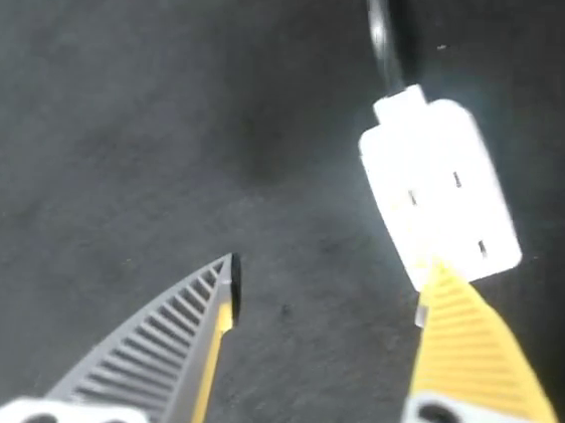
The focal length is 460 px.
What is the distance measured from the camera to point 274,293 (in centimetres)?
16.1

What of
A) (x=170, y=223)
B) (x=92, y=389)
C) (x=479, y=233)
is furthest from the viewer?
(x=170, y=223)

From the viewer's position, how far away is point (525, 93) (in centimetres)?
13.5

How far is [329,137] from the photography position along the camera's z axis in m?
0.143

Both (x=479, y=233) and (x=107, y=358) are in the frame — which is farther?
(x=479, y=233)

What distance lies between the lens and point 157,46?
0.137 meters

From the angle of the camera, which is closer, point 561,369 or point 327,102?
point 327,102

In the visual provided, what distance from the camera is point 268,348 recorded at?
6.64 inches

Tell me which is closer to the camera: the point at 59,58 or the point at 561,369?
the point at 59,58

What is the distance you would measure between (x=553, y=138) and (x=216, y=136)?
0.332 ft

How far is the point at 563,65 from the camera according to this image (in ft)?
0.433

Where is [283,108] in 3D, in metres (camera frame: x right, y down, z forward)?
(0.000, -0.032, 0.141)

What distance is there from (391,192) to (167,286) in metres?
0.085

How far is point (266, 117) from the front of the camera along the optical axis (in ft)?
0.465

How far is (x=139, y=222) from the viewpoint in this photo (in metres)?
0.156

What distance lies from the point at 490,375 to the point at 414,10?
0.317 feet

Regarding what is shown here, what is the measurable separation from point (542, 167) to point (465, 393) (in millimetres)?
88

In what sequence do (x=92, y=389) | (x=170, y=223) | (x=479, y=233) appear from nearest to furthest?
(x=92, y=389) → (x=479, y=233) → (x=170, y=223)

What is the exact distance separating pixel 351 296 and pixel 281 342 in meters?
0.031

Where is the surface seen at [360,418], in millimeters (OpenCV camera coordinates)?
(29, 77, 176)

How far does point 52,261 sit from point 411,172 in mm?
127

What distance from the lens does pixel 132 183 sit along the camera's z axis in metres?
0.151

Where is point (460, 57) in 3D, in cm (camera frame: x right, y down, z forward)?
(5.1, -4.4, 13.3)
